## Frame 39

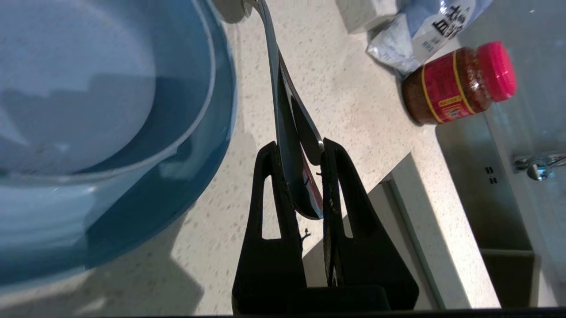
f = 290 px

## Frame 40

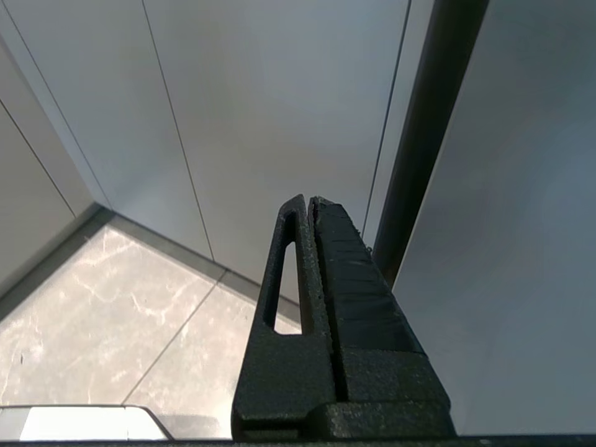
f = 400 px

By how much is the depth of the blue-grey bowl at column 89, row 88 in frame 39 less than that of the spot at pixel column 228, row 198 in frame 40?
0.529 metres
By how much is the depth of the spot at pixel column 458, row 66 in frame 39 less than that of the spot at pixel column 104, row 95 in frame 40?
0.304 metres
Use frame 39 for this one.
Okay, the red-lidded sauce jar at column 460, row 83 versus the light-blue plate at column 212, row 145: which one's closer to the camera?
The light-blue plate
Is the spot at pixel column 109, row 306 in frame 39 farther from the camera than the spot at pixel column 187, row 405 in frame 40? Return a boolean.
False
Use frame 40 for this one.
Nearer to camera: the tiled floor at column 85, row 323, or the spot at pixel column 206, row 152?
The spot at pixel column 206, row 152
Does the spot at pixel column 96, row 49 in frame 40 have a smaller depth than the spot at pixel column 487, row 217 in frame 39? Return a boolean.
True
